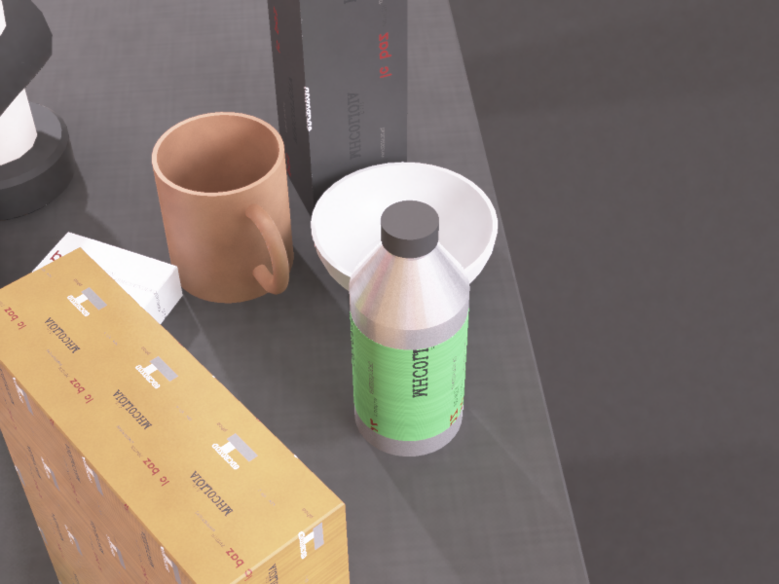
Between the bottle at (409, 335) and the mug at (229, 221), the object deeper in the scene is the mug.
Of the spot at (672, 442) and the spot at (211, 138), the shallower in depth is the spot at (211, 138).
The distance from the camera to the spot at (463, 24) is 2138 mm.
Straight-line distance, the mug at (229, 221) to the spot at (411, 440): 177 mm.
